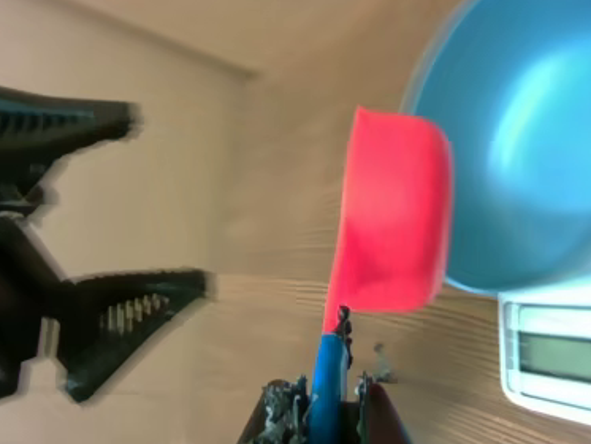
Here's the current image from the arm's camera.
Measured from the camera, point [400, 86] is 52 centimetres away.
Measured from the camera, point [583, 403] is 26 centimetres away.
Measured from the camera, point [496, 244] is 28 centimetres away.
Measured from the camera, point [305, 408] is 8 centimetres away.
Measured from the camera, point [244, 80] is 99 centimetres away.
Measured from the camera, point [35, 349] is 25 centimetres away.
